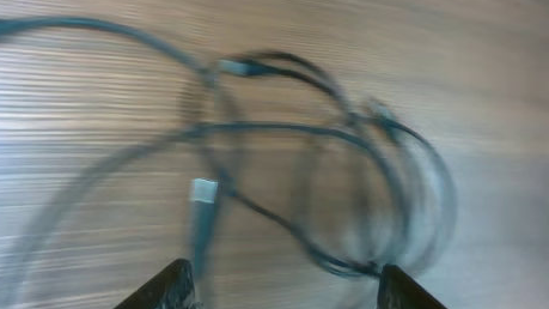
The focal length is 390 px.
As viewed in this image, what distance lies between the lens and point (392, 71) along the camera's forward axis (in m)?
0.290

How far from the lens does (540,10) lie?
1.165 ft

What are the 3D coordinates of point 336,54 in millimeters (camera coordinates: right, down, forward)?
(45, -71, 273)

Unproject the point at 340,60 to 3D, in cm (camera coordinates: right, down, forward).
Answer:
(4.7, -6.7, 27.4)

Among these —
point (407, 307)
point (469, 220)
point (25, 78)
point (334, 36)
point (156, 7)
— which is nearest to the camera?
point (407, 307)

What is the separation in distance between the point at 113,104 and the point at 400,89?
7.91 inches

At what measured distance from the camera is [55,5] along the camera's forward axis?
0.696 feet

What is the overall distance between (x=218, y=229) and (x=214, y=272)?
2.6 cm

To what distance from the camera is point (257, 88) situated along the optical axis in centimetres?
25.2

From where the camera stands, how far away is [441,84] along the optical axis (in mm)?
308

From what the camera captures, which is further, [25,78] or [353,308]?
[353,308]

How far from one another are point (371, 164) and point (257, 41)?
118mm

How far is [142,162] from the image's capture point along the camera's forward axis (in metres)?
0.226

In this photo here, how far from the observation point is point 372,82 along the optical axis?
0.283 meters

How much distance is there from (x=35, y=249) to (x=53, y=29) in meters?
0.117

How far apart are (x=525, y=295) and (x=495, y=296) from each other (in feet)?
0.124

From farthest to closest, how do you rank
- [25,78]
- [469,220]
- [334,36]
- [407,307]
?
[469,220] > [334,36] > [25,78] > [407,307]

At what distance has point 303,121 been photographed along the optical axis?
26.2 centimetres

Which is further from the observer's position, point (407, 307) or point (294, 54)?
point (294, 54)

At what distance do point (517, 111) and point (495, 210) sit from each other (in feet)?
0.303

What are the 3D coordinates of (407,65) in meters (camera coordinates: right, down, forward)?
(0.103, -0.069, 0.296)

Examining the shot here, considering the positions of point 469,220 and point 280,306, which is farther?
point 469,220

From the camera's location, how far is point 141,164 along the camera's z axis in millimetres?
225
